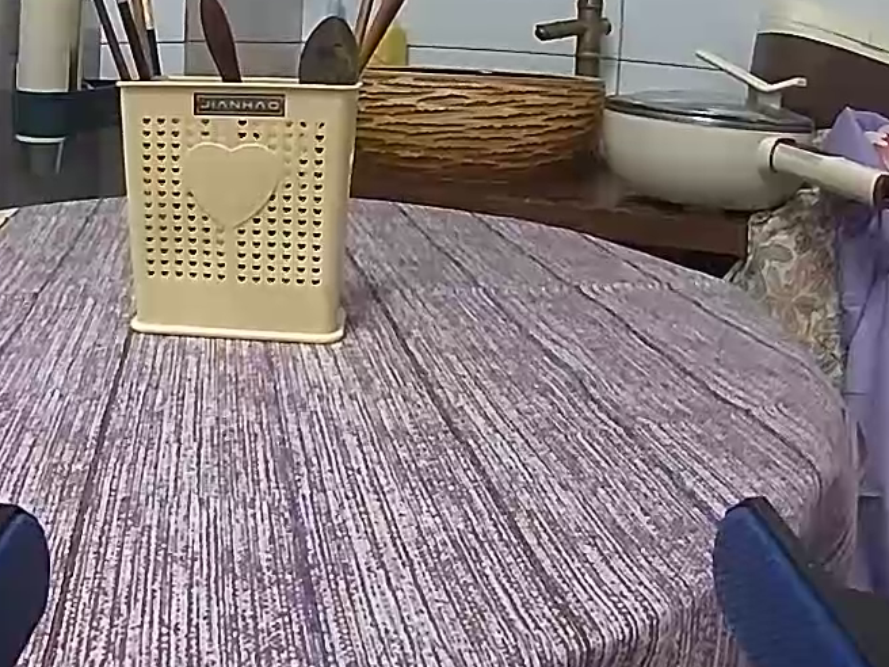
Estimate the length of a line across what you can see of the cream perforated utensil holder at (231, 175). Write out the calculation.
True span ≈ 13.2 cm
Edge pixels: (127, 200), (345, 214)
Apparent span = √((345 - 127)² + (214 - 200)²) = 218 px
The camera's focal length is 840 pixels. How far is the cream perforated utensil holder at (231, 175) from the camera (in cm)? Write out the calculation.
Distance from the camera = focal length · true span / apparent span = 840 · 13.2 / 218 = 50.9 cm
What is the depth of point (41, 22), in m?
1.002
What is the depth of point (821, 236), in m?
0.895
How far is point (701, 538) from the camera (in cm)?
30.5
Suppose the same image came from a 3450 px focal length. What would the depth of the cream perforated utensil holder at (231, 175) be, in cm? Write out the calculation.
Distance from the camera = focal length · true span / apparent span = 3450 · 13.2 / 218 = 208.9 cm
